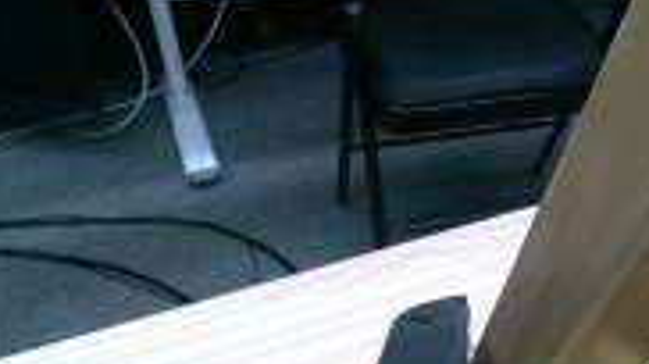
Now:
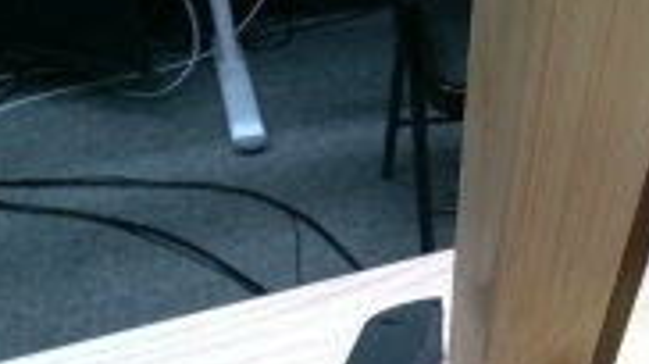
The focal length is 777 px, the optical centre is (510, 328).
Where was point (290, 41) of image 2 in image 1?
[240, 75]
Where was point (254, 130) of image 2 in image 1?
[208, 163]
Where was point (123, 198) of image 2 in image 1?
[77, 236]
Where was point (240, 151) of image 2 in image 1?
[194, 185]
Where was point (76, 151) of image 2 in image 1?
[27, 192]
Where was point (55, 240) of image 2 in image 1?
[9, 281]
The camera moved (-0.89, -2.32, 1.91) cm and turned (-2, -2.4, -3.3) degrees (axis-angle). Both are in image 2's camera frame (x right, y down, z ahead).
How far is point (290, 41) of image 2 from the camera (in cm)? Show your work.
Match in image 1: (240, 75)
Lens distortion: small
Corrected for the turn = (240, 75) rotated by (2, 2.4, 3.3) degrees = (289, 34)
Shift in y = 34 - 41 = -7 px, too small to triangulate
Depth by eye ~ 200.7 cm
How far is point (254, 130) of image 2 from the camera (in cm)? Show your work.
Match in image 1: (208, 163)
Lens distortion: small
Corrected for the turn = (208, 163) rotated by (2, 2.4, 3.3) degrees = (253, 121)
Shift in y = 121 - 130 = -9 px, too small to triangulate
Depth by eye ~ 162.4 cm
